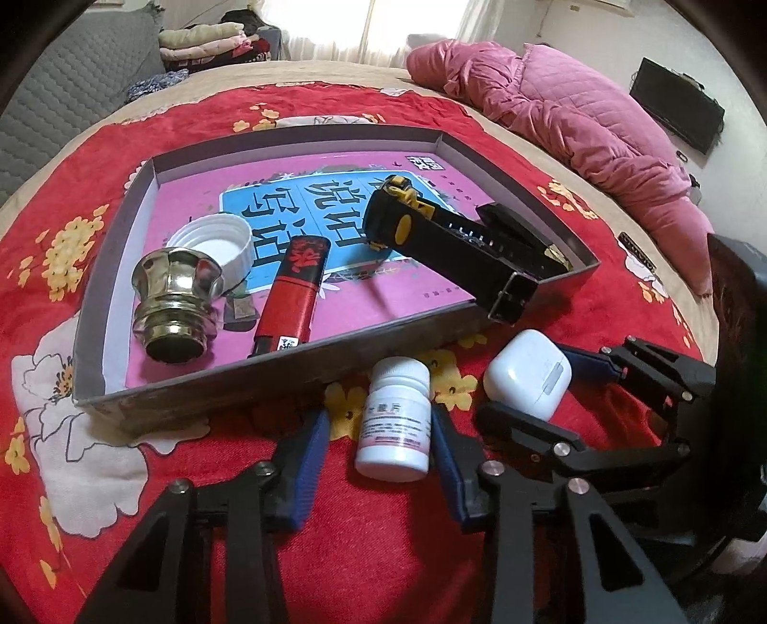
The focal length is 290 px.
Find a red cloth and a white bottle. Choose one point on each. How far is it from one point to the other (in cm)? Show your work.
Red cloth: at (379, 551), depth ≈ 8.6 cm
White bottle: at (395, 432), depth ≈ 9.5 cm
Gap across the image ≈ 4.6 cm
Depth gap = 9.5 - 8.6 = 0.9 cm
Distance = √(gap across the image² + depth gap²) = √(4.6² + 0.9²) = 4.7 cm
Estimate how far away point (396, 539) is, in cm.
8.9
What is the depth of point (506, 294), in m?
0.099
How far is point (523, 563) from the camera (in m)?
0.042
